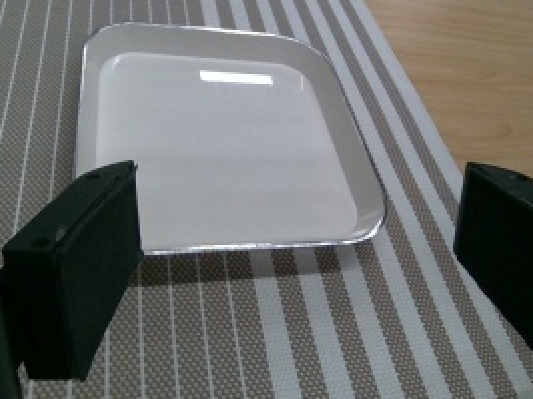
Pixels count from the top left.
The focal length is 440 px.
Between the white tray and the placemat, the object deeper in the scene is the white tray.
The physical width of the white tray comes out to 153 millimeters.
